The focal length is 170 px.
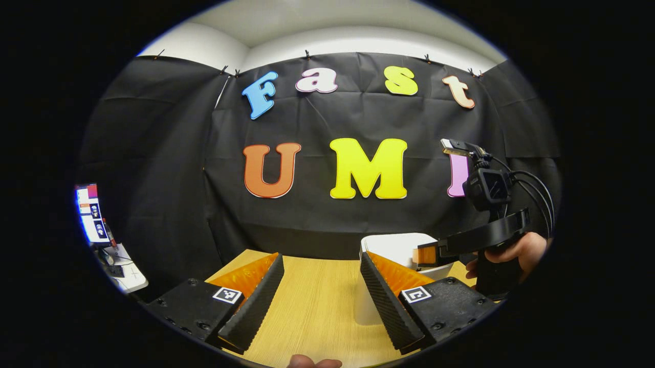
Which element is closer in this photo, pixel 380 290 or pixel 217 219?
pixel 380 290

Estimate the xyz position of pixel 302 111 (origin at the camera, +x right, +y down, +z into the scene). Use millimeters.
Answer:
(-107, -398, 669)

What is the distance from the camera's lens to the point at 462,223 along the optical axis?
581mm

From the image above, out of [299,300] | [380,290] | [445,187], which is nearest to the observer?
[380,290]

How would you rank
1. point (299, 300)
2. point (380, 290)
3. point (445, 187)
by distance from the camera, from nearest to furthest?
point (380, 290) → point (299, 300) → point (445, 187)

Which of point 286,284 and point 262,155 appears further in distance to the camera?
point 262,155

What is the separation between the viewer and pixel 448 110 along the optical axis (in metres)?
0.60

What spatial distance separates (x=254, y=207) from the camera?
69.8cm

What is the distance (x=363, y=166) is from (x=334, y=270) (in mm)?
497

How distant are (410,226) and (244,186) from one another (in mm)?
800

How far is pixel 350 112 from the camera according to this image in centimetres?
65.6

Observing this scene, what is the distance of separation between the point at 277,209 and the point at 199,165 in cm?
50.0

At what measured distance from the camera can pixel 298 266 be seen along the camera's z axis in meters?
0.60

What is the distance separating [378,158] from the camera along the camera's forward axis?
65.9cm

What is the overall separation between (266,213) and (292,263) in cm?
27.7

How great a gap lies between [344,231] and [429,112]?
78.3cm

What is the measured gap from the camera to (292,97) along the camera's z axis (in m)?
0.67

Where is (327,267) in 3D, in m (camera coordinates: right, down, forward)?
(0.005, 0.374, 0.602)

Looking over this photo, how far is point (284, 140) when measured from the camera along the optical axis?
2.234ft

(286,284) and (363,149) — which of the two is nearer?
(286,284)

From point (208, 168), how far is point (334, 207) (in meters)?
0.69

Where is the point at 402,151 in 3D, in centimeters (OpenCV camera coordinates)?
(34.0, -18.2, 65.2)

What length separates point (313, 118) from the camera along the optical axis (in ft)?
2.19
